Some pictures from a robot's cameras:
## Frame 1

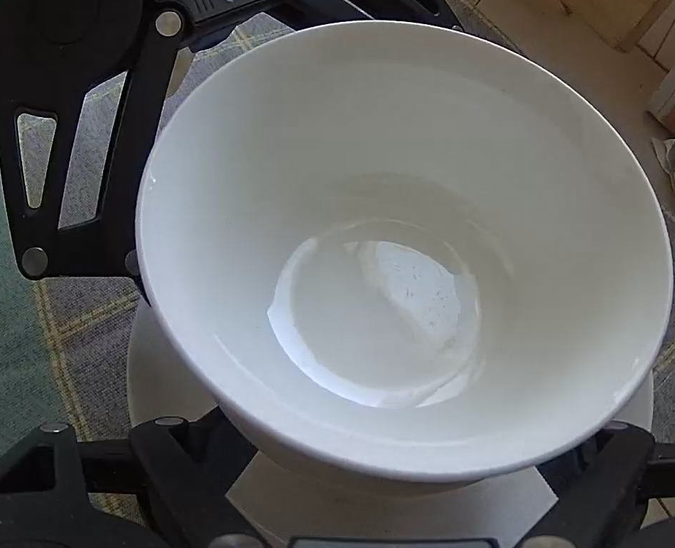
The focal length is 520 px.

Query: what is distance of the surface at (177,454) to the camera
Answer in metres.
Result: 0.083 metres
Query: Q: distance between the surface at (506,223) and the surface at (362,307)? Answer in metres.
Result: 0.043 metres
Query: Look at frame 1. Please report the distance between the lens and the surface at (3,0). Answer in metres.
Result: 0.100 metres
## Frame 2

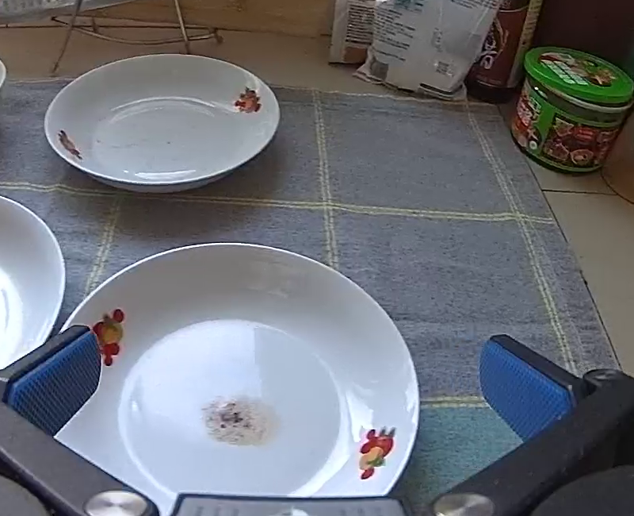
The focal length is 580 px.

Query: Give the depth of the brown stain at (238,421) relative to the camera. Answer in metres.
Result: 0.291 metres
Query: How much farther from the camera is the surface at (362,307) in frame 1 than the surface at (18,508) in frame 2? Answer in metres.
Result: 0.076 metres
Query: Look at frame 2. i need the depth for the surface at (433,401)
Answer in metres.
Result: 0.320 metres
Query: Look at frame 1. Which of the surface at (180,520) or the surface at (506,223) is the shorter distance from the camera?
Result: the surface at (180,520)
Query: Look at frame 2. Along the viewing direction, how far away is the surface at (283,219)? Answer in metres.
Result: 0.407 metres
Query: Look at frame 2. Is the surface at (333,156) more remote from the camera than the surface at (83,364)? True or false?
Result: true
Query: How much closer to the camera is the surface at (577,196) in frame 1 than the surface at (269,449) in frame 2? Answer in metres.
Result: 0.167 metres
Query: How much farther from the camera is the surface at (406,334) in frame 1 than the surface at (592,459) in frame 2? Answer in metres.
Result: 0.054 metres
